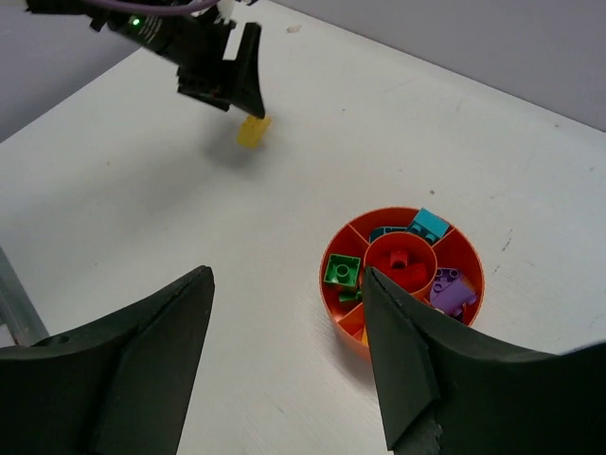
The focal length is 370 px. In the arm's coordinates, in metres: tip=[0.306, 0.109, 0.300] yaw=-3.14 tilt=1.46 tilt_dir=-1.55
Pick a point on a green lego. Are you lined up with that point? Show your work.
Green lego: pixel (344, 267)
Where the gripper would land, going straight down: (340, 396)
Offset right in the image ≈ 0.015 m
Offset up in the image ≈ 0.107 m
Image right, in the arm's axes = (cos(yaw), sin(yaw)) = (cos(-3.14), sin(-3.14)) = (-1.000, -0.002)
Image up, in the arm's axes = (-sin(yaw), cos(yaw)) = (0.002, -1.000)
Move = offset right · image right + offset up · image up = 0.015 · (-1.000, -0.002) + 0.107 · (0.002, -1.000) = (-0.015, -0.107) m
New position = tip + move = (0.306, 0.109) + (-0.015, -0.107) = (0.291, 0.002) m
Distance to move = √((-0.015)² + (-0.107)²) = 0.108 m
Lined up (within 0.02 m)? 0.108 ≥ 0.02, so no
